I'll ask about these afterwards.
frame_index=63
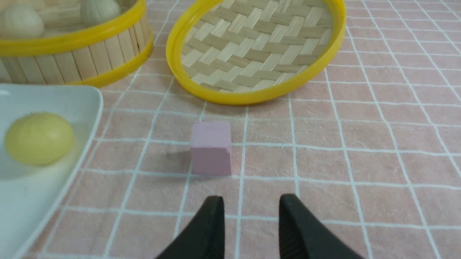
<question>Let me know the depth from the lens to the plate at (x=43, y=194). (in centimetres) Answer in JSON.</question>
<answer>{"value_cm": 27.5}</answer>
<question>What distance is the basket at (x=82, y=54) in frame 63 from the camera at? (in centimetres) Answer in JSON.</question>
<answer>{"value_cm": 36.6}</answer>
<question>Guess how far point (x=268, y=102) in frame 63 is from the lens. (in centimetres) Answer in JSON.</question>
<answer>{"value_cm": 37.3}</answer>
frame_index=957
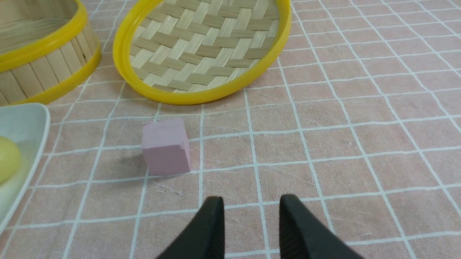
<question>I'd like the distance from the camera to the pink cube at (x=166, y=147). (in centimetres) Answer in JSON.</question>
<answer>{"value_cm": 26.4}</answer>
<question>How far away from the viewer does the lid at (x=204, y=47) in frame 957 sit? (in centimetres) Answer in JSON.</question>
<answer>{"value_cm": 41.4}</answer>
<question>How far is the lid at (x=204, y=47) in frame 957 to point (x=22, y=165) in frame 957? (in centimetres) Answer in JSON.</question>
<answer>{"value_cm": 23.8}</answer>
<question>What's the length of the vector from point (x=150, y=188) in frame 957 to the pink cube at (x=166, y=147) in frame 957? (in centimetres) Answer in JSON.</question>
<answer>{"value_cm": 4.1}</answer>
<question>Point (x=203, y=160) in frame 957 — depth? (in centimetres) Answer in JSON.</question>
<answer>{"value_cm": 29.7}</answer>
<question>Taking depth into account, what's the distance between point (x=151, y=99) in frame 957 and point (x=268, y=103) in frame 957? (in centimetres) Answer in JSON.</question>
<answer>{"value_cm": 13.3}</answer>
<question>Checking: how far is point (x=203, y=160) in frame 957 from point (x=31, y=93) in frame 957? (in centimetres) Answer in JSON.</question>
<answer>{"value_cm": 22.1}</answer>
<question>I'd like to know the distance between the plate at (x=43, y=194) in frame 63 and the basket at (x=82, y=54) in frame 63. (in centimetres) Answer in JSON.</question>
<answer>{"value_cm": 16.8}</answer>
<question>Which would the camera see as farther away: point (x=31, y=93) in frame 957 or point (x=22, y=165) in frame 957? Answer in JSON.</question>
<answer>{"value": "point (x=31, y=93) in frame 957"}</answer>
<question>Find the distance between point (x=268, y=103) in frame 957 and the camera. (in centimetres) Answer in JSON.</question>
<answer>{"value_cm": 35.1}</answer>
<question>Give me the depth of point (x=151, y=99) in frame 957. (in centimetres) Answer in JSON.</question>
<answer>{"value_cm": 37.2}</answer>
